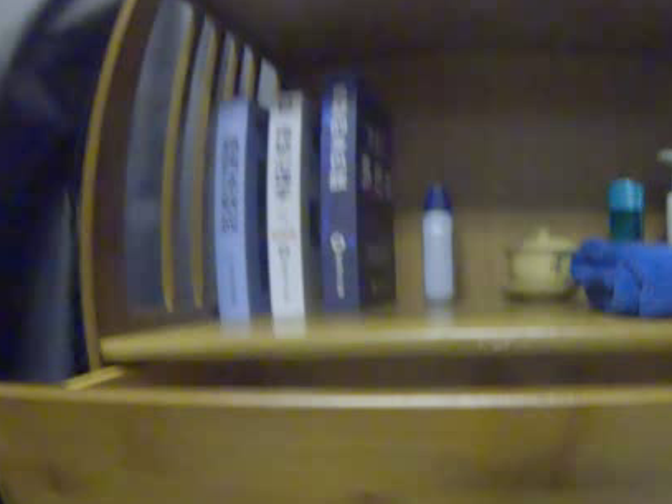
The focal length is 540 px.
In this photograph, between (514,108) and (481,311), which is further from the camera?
(514,108)

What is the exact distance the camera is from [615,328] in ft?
0.949

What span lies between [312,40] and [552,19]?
0.920 ft

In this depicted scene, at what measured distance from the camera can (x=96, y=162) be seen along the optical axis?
36.6cm

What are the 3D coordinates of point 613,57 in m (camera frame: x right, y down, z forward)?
(0.334, -0.322, 0.618)

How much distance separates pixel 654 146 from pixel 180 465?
0.665 metres

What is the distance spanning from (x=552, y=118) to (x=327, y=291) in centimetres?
38.2

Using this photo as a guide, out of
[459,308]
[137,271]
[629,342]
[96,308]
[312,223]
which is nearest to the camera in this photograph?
[629,342]

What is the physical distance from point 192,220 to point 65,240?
0.404m

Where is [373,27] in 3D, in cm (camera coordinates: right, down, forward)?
(2.1, -31.1, 60.2)

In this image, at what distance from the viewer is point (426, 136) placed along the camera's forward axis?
2.200 feet

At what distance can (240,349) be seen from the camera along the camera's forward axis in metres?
0.331

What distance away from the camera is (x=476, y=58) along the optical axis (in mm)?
667

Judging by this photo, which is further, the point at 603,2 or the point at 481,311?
the point at 603,2

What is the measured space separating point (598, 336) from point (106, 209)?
34.9 centimetres

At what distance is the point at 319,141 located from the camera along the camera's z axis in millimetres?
551

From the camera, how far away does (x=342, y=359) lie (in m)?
0.319

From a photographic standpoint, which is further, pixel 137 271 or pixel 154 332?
pixel 137 271

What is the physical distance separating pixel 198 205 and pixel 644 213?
507 millimetres

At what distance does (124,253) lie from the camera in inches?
15.71

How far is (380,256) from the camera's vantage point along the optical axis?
0.596 metres

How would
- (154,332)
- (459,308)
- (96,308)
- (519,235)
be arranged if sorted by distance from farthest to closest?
1. (519,235)
2. (459,308)
3. (154,332)
4. (96,308)

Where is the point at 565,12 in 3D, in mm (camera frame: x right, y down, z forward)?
(222, -327, 522)
